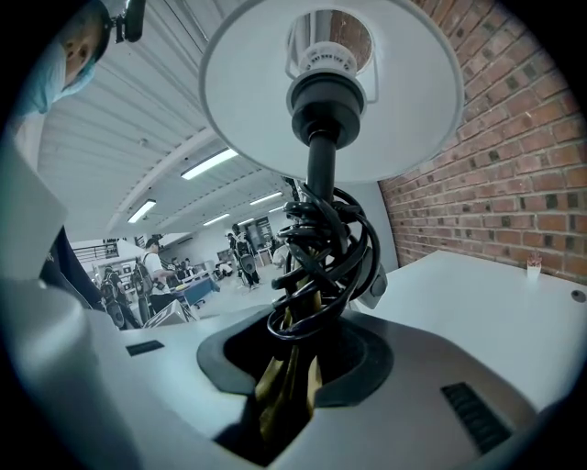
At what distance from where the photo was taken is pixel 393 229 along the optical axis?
3.402 ft

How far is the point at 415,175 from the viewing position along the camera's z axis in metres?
0.625

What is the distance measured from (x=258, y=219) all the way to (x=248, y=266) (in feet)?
6.594

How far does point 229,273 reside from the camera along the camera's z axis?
14.056ft

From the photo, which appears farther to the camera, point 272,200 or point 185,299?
point 272,200

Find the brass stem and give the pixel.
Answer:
(288, 375)

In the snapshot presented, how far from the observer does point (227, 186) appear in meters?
3.565

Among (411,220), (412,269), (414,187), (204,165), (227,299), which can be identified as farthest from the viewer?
(227,299)

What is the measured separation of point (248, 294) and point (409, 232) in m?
3.350

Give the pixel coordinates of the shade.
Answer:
(408,101)

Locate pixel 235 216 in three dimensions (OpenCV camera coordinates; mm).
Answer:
(-2029, -666, 4407)

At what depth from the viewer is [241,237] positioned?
130.52 inches

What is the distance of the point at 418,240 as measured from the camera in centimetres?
76.2

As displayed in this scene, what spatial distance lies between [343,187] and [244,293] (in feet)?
10.982

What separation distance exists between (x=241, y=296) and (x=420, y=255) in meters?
3.493

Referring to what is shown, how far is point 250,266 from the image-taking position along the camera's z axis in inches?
127.78

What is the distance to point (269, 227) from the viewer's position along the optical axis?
4749 millimetres

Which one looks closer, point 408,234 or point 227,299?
point 408,234

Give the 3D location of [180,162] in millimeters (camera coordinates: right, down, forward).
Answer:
(-1975, -1251, 1800)
